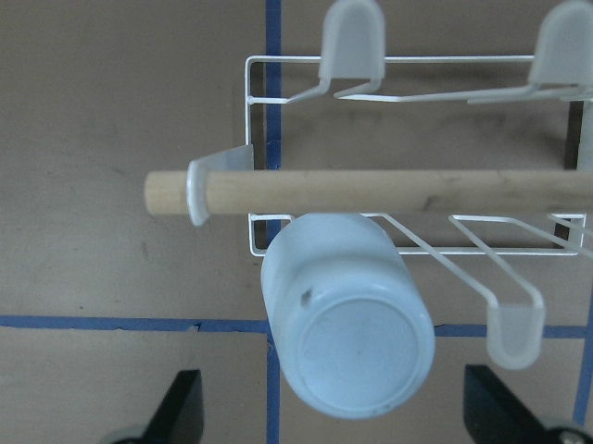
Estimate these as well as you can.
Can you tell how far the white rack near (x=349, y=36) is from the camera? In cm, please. Roughly 13.4 centimeters from the viewpoint.
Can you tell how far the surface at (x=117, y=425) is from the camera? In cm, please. Roughly 33.9 centimeters from the viewpoint.
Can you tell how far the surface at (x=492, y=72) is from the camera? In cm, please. Roughly 28.6 centimeters from the viewpoint.
